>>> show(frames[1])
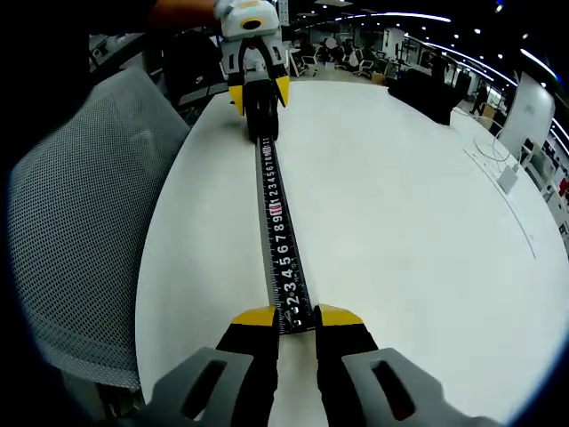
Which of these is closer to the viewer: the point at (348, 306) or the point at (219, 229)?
The point at (348, 306).
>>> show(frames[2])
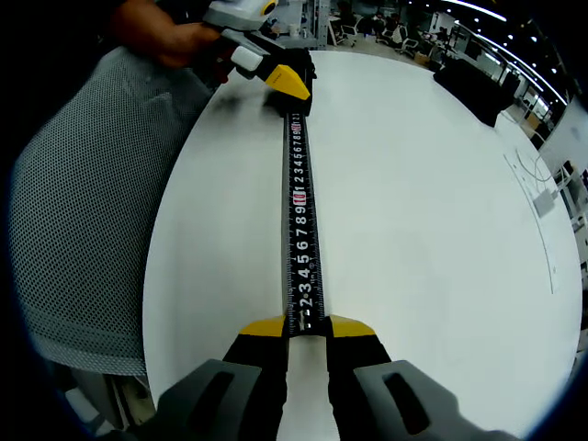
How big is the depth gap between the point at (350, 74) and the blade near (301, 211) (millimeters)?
About 151 mm.
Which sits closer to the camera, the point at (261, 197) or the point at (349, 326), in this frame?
The point at (349, 326).
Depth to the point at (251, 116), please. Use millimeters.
About 230 mm.
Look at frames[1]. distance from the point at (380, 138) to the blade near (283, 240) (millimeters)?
About 242 mm.
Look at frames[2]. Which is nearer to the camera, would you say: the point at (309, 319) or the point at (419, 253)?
The point at (309, 319).
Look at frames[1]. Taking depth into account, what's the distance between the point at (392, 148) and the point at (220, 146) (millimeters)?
About 267 mm.
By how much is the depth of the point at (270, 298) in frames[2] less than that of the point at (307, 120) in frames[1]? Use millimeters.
169 mm.
